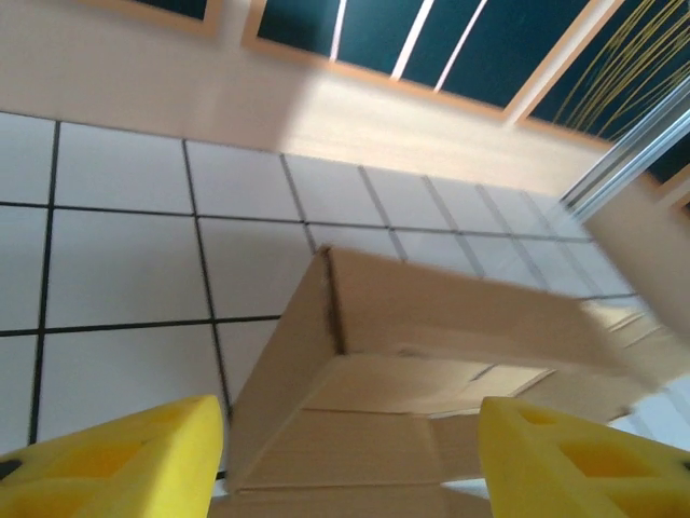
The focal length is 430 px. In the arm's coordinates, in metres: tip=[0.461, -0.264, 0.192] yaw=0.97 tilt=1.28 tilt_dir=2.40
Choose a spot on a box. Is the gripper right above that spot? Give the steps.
Box: pixel (431, 324)
Spot straight below the gripper: below the picture
Error right in the picture ≈ 0.047 m
Error up in the picture ≈ 0.057 m
Picture right, in the arm's axes = (cos(yaw), sin(yaw)) = (cos(0.97), sin(0.97)) = (0.565, 0.825)
Picture up, in the arm's axes = (-sin(yaw), cos(yaw)) = (-0.825, 0.565)
Move = error right × picture right + error up × picture up = 0.047 × (0.565, 0.825) + 0.057 × (-0.825, 0.565) = (-0.020, 0.071) m
Goal = tip + move = (0.461, -0.264) + (-0.020, 0.071) = (0.441, -0.193) m
Distance to move = √((-0.020)² + 0.071²) = 0.074 m
Lined up (within 0.02 m)? 0.074 ≥ 0.02, so no
